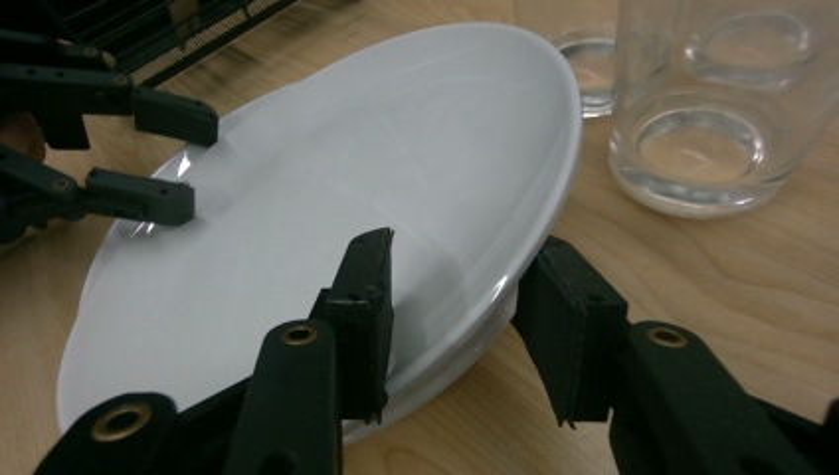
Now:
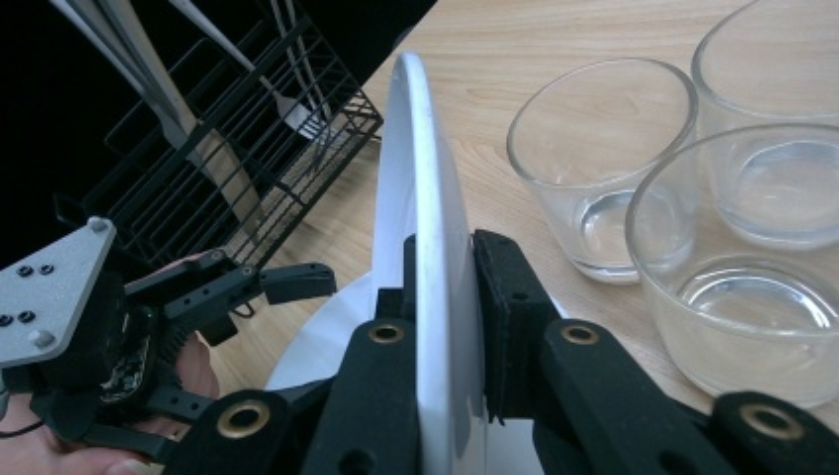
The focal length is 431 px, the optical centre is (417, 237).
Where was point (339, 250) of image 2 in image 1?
[276, 77]
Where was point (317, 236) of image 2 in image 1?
[256, 65]
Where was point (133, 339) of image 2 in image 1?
out of view
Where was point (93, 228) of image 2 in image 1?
out of view
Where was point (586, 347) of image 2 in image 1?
on the gripper
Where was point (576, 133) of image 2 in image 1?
out of view
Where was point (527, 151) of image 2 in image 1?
out of view
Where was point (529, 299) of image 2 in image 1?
on the gripper
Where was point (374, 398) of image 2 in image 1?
on the gripper
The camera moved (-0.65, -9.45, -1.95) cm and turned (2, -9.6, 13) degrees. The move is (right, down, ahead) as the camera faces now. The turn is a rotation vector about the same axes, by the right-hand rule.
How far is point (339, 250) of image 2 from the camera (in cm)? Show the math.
Match in image 1: (276, 77)
Lens distortion: small
Without the rotation = (276, 77) rotated by (-2, 9.6, -13) degrees = (325, 126)
Disparity in y = 126 − 250 = -124 px
Pixels from centre = 126 − 237 = -111 px
Depth = (focal length × move down − pixels from centre × move ahead) ÷ disparity = (431 × (-9.45) − (-111) × (-1.95)) ÷ (-124) = (-4072.95 − 216.45) ÷ (-124) = -4289.4 ÷ (-124) = 34.6 cm
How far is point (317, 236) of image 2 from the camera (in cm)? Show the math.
Match in image 1: (256, 65)
Lens distortion: small
Without the rotation = (256, 65) rotated by (-2, 9.6, -13) degrees = (305, 121)
Disparity in y = 121 − 236 = -115 px
Pixels from centre = 121 − 237 = -116 px
Depth = (focal length × move down − pixels from centre × move ahead) ÷ disparity = (431 × (-9.45) − (-116) × (-1.95)) ÷ (-115) = (-4072.95 − 226.2) ÷ (-115) = -4299.15 ÷ (-115) = 37.4 cm
